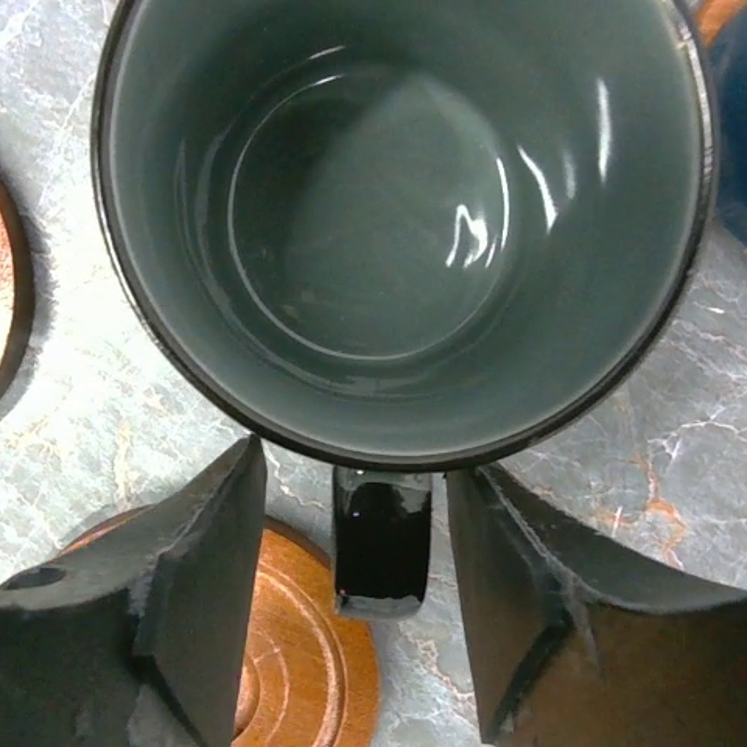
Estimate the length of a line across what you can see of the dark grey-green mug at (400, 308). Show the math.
Physical size ≈ 7.9 cm
Edges: (137, 308), (671, 308)
Size in pixels = 671 - 137 = 534 px
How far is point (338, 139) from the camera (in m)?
0.14
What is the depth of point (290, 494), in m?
0.20
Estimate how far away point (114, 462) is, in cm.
19.3
